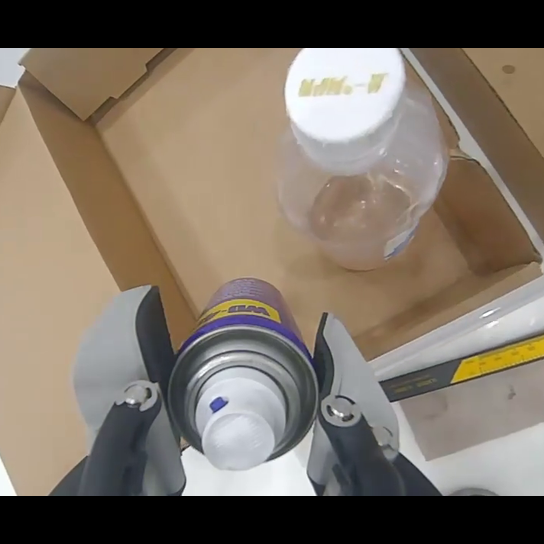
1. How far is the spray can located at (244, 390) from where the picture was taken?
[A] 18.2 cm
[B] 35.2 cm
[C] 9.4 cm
[C] 9.4 cm
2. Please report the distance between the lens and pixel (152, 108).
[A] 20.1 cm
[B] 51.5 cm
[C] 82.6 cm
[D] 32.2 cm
[D] 32.2 cm
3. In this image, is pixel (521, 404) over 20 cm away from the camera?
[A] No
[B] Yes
[B] Yes
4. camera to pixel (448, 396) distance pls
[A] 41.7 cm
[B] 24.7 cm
[B] 24.7 cm
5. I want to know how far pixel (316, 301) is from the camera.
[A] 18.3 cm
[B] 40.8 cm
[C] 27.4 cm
[C] 27.4 cm
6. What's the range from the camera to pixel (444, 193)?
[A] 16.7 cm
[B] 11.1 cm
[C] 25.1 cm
[C] 25.1 cm
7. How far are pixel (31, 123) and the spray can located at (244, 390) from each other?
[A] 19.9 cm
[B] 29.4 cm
[B] 29.4 cm
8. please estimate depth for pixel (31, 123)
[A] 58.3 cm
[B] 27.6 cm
[B] 27.6 cm
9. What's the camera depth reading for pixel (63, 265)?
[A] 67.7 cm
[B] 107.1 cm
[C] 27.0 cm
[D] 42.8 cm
[C] 27.0 cm
